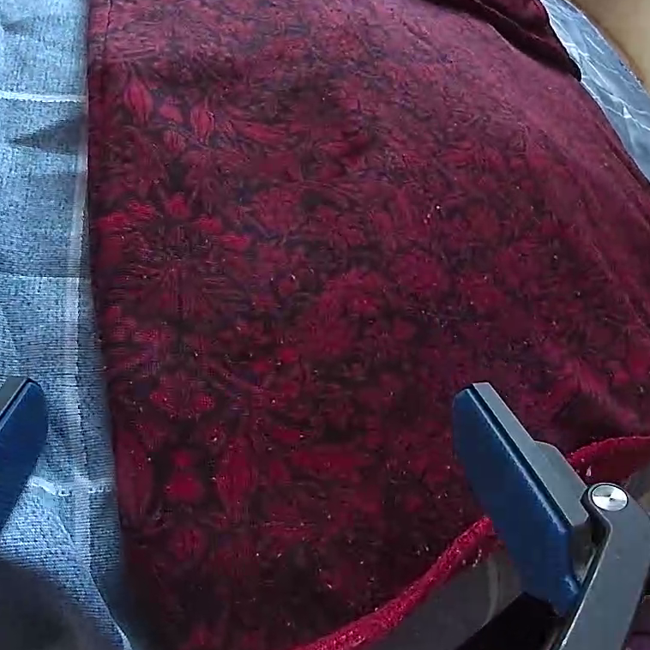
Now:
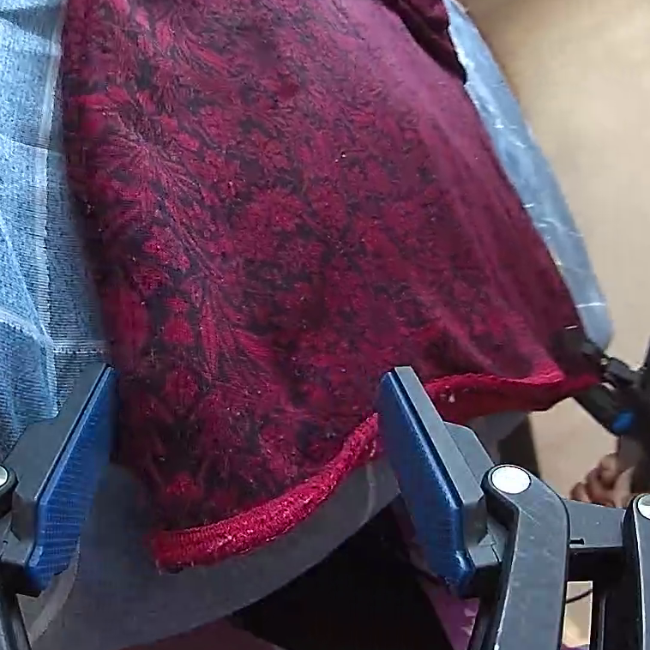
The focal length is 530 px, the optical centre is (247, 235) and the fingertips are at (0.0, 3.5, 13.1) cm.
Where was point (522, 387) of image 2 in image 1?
out of view
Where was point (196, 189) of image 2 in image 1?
[243, 300]
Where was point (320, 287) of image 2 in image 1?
[414, 373]
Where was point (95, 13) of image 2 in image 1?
[112, 119]
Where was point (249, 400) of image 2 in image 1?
[308, 531]
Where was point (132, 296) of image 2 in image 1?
[138, 449]
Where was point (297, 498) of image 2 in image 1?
[350, 635]
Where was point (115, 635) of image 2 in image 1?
out of view
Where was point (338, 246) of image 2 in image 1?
[437, 319]
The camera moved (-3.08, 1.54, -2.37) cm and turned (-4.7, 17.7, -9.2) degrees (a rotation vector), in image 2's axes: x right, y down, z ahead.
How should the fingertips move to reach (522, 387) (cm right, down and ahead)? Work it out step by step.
Same point in image 1: out of view, so can't triangulate
Depth ≈ 21.6 cm
Right of the camera ≈ 12.9 cm
Down from the camera ≈ 7.1 cm
Offset = (right, down, depth) - fingertips = (12.9, 7.1, 21.6) - (0.0, 3.5, 13.1) = (12.9, 3.6, 8.5) cm
Would the fingertips close on that exact spot? no
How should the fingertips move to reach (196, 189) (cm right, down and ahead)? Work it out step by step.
Same point in image 1: (243, 300)
Lens distortion: small
With the camera's turn undone = (243, 300) rotated by (4.7, -17.7, 9.2) degrees = (67, 243)
Parallax in x = 67 - 196 = -129 px
Pixels from centre = 67 - 247 = -180 px
Depth = (focal length × move right - pixels from centre × move ahead) / parallax = (530 × (-3.08) - (-180) × (-2.37)) / (-129) = (-1632.4 - 426.6) / (-129) = -2059 / (-129) = 16.0 cm
Right of the camera = (x - centre x) × depth / focal length = (196 - 247) × 16.0 / 530 = -1.5 cm
Down from the camera = (y - centre y) × depth / focal length = (189 - 235) × 16.0 / 530 = -1.4 cm
Offset = (right, down, depth) - fingertips = (-1.5, -1.4, 16.0) - (0.0, 3.5, 13.1) = (-1.5, -4.9, 2.9) cm
Would the fingertips close on that exact spot? no
